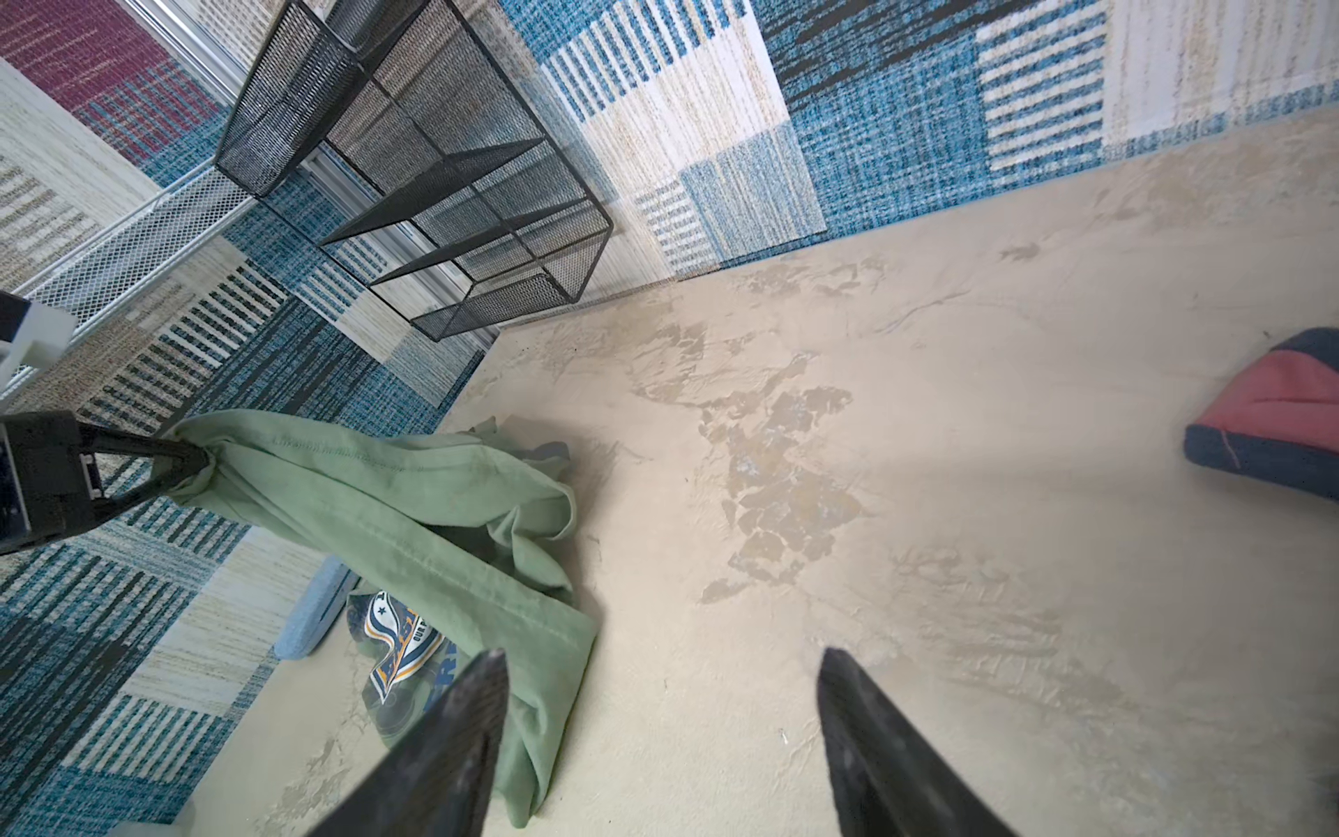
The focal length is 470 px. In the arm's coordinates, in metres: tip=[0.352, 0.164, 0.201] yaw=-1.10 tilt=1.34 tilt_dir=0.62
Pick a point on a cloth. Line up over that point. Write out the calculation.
Cloth: at (346, 492)
Where the gripper would land: (888, 825)
Offset right in the image ≈ -0.300 m
Offset up in the image ≈ 0.194 m
Image right, in the arm's axes = (cos(yaw), sin(yaw)) = (cos(-1.10), sin(-1.10)) = (0.454, -0.891)
Image up, in the arm's axes = (-sin(yaw), cos(yaw)) = (0.891, 0.454)
Move = offset right × image right + offset up × image up = -0.300 × (0.454, -0.891) + 0.194 × (0.891, 0.454) = (0.037, 0.355) m
Goal = tip + move = (0.352, 0.164) + (0.037, 0.355) = (0.389, 0.519) m
Distance to move = √(0.037² + 0.355²) = 0.357 m
Lined up already (within 0.02 m)? 0.357 ≥ 0.02, so no
